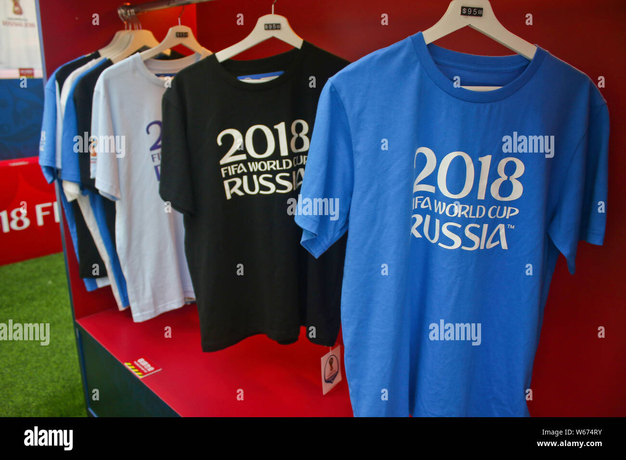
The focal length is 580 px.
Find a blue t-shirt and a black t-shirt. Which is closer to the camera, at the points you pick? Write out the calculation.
Blue t-shirt: pixel (452, 217), depth: about 109.0 cm
Black t-shirt: pixel (249, 197), depth: about 130.6 cm
Comparison: 109.0 < 130.6
Answer: blue t-shirt
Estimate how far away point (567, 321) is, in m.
1.344
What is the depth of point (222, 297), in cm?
134.7
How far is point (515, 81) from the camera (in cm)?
104.8
